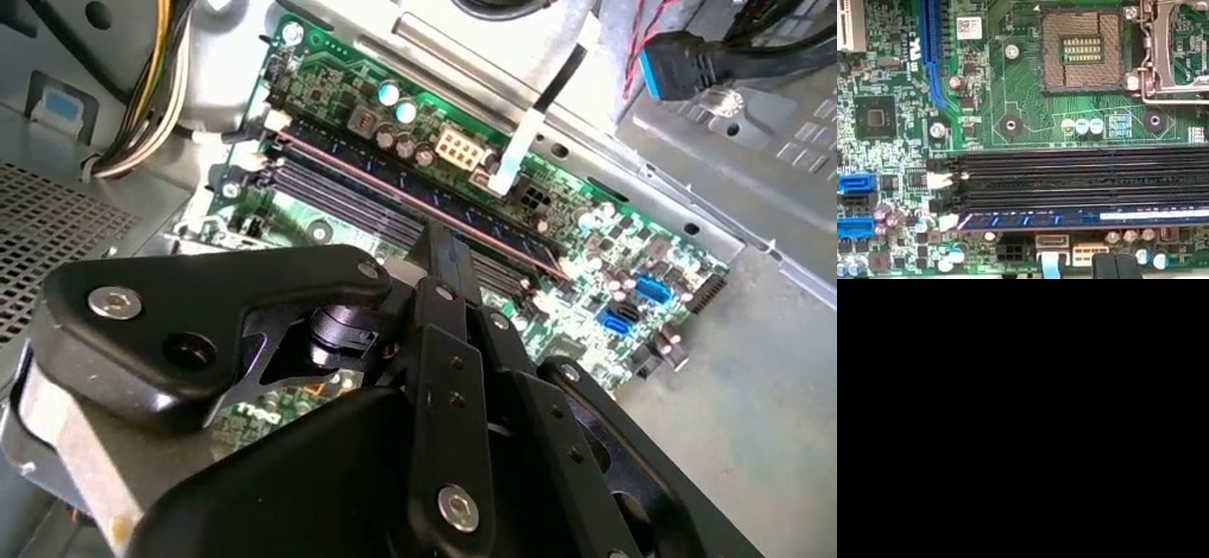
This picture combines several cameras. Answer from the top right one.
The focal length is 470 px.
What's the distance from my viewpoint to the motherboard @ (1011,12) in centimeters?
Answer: 24.3
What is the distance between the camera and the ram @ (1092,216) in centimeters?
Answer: 23.1
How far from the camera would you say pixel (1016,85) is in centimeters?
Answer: 24.6
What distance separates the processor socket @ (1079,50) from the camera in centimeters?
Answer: 23.9
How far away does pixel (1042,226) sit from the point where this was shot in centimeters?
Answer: 22.7
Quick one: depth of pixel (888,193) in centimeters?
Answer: 26.3
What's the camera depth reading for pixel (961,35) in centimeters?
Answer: 24.7
